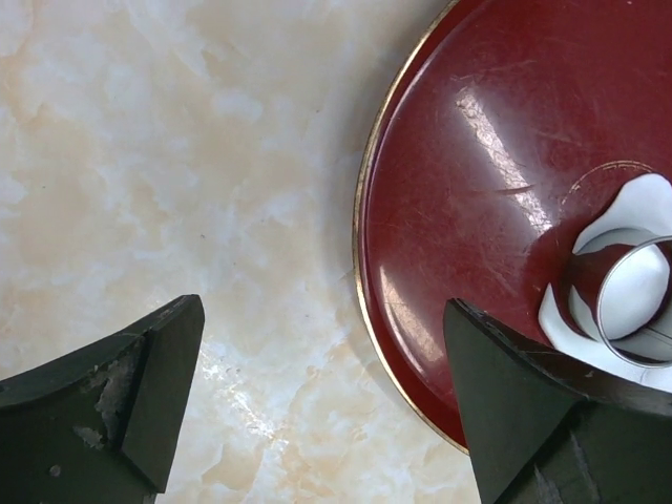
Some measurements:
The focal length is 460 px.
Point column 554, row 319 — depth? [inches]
10 inches.
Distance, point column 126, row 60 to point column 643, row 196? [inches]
11 inches.
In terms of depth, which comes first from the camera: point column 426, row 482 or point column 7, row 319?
Point column 7, row 319.
